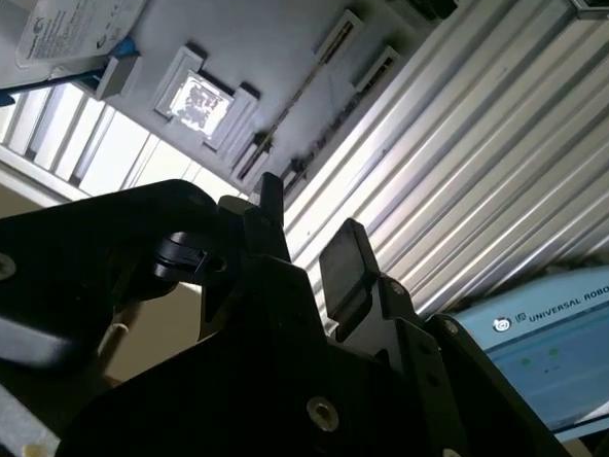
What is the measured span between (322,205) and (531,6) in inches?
8.26

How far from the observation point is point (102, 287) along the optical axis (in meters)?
0.070

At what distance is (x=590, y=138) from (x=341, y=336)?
32.3 cm

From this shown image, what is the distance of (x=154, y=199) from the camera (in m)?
0.098

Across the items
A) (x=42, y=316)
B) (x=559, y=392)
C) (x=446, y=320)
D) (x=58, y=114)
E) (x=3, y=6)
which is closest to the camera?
(x=42, y=316)

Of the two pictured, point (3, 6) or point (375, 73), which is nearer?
point (3, 6)

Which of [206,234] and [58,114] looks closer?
[206,234]

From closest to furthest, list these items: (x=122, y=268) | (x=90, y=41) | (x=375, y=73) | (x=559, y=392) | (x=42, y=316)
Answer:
(x=42, y=316)
(x=122, y=268)
(x=90, y=41)
(x=375, y=73)
(x=559, y=392)

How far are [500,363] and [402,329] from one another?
378 millimetres

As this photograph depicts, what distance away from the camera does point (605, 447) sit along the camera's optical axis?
2.097 ft

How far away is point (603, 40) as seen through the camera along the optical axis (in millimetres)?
298

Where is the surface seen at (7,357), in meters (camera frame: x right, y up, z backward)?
(-0.045, -0.020, -0.060)

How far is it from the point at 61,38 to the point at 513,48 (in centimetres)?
29.7

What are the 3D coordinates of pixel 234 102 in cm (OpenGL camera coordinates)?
(-5.2, 9.3, -29.9)

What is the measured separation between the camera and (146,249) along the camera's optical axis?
9.0 centimetres

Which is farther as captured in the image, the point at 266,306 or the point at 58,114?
the point at 58,114

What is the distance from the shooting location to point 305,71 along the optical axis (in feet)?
0.975

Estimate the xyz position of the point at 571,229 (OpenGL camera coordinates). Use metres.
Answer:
(0.242, -0.001, -0.371)

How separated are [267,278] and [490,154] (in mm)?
306

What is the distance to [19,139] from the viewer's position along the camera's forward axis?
1.075 ft

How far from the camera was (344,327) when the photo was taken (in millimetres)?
122

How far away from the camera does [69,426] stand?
0.053 meters

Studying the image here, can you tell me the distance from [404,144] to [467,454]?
0.292 metres
